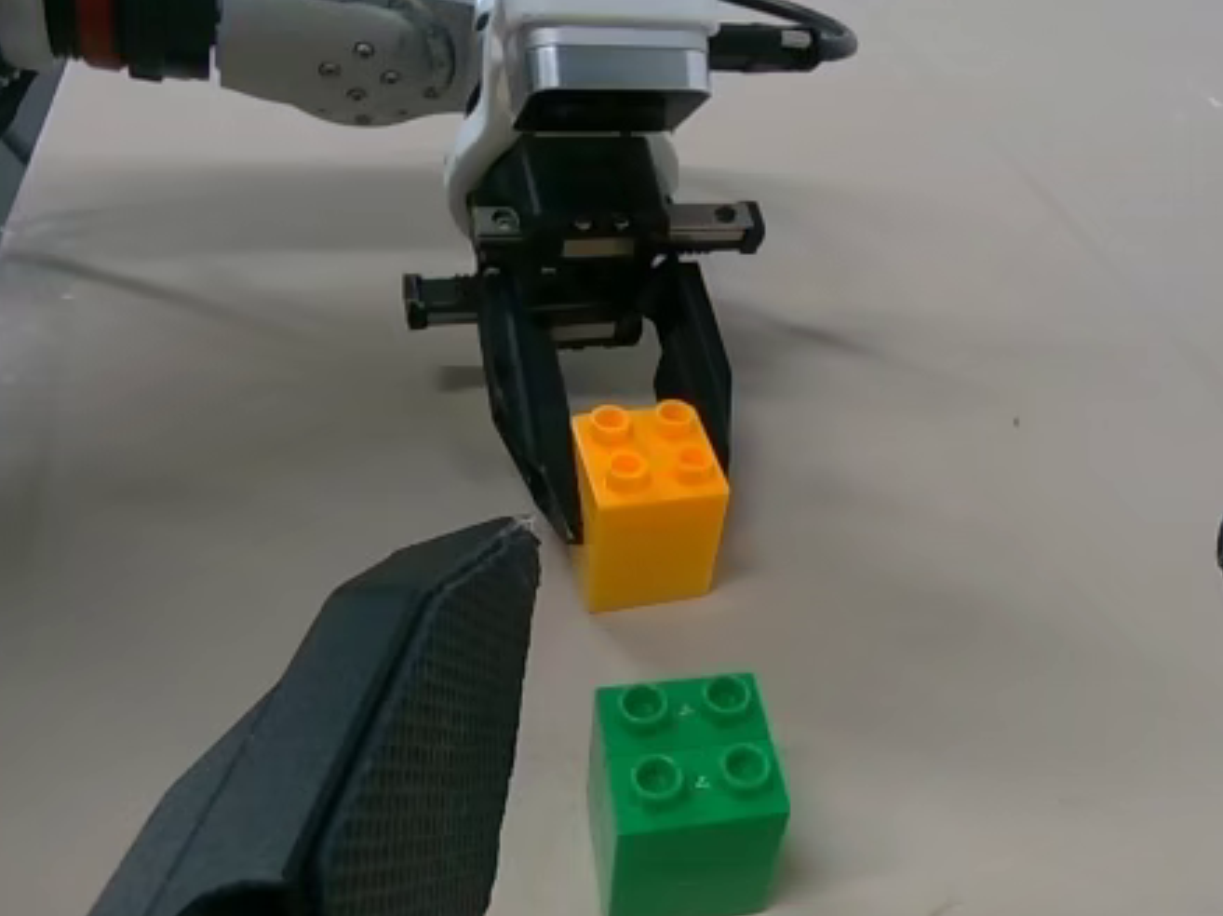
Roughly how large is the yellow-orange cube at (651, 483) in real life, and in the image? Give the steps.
True size: about 4.5 cm
Opposite edges: (647, 413), (658, 602)
Apparent size = sqrt((658 - 647)^2 + (602 - 413)^2) = 189 px
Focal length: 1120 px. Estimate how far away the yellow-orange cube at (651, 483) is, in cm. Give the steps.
Distance from the camera = focal length * true size / apparent size = 1120 * 4.5 / 189 = 26.7 cm
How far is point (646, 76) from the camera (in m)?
0.245
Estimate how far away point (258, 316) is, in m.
0.329
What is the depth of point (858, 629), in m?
0.268
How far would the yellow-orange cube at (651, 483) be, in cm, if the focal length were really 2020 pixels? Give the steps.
Distance from the camera = focal length * true size / apparent size = 2020 * 4.5 / 189 = 48.1 cm
